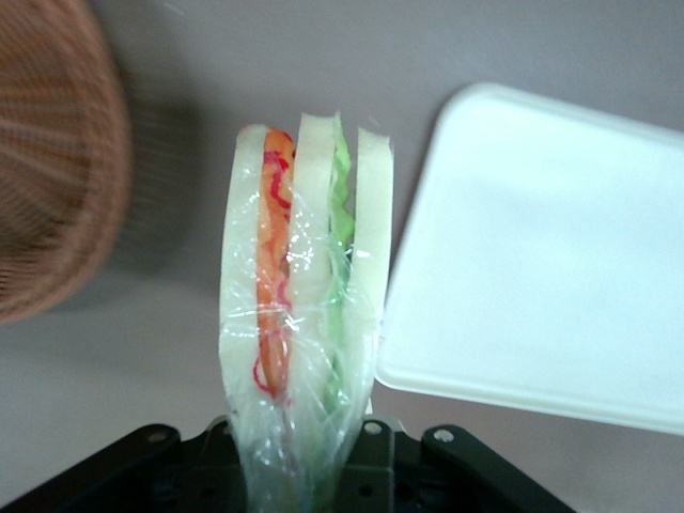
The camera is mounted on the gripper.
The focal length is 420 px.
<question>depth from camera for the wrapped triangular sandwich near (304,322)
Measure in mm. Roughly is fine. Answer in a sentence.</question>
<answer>It's 103 mm away.</answer>
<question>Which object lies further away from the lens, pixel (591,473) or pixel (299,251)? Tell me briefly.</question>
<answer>pixel (591,473)</answer>
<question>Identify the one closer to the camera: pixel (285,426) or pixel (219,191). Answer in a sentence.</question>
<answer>Pixel (285,426) sits closer.</answer>
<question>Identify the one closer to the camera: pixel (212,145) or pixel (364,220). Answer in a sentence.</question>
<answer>I'd say pixel (364,220).</answer>
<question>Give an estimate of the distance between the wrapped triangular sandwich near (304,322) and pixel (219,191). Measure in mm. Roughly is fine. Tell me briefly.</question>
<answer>Looks like 237 mm.</answer>
